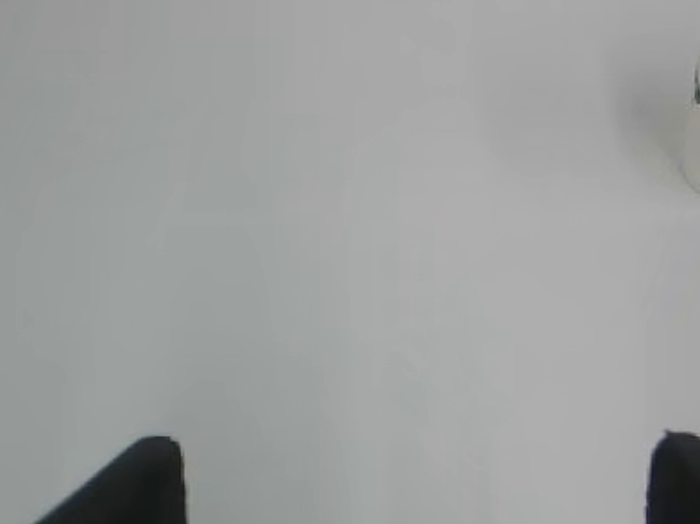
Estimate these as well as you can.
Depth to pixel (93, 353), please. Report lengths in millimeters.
424 mm

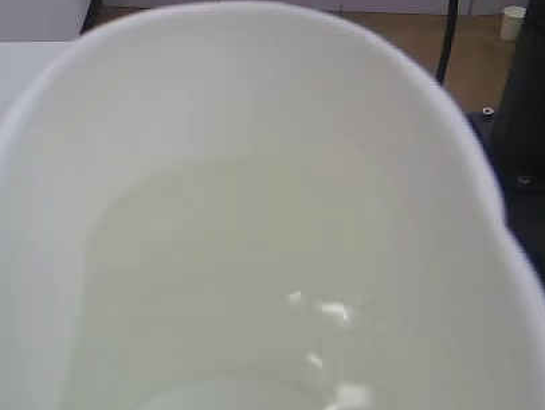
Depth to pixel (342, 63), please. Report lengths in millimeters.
111 mm

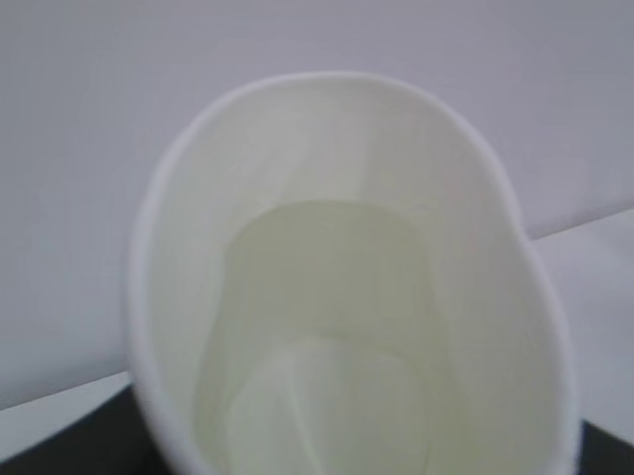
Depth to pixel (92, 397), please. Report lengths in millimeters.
357 mm

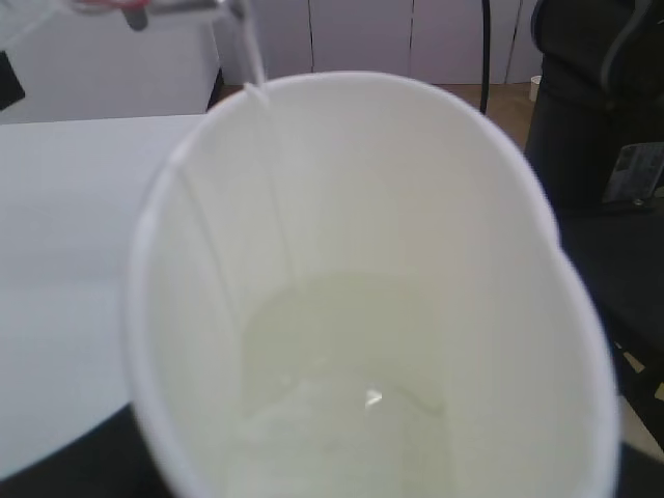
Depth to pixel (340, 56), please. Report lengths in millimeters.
2268 mm

